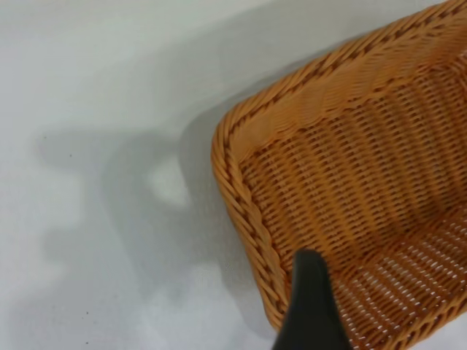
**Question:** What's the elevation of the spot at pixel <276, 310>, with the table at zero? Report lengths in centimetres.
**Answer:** 9.5 cm.

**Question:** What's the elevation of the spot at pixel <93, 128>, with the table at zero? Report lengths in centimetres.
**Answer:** 0.0 cm.

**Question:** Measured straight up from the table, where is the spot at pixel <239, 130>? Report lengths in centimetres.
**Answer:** 9.1 cm.

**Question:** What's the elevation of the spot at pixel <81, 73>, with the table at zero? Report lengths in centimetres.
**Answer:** 0.0 cm.

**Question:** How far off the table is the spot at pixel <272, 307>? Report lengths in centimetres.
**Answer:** 9.4 cm.

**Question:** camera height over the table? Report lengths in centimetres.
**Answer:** 36.5 cm.

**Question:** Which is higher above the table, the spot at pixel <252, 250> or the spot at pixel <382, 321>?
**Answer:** The spot at pixel <252, 250>.

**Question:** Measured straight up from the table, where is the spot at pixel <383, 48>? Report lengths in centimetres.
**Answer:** 8.5 cm.

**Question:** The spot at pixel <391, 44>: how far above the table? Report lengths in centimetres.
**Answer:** 8.6 cm.

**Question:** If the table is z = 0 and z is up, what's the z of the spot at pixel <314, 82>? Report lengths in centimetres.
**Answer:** 8.5 cm.

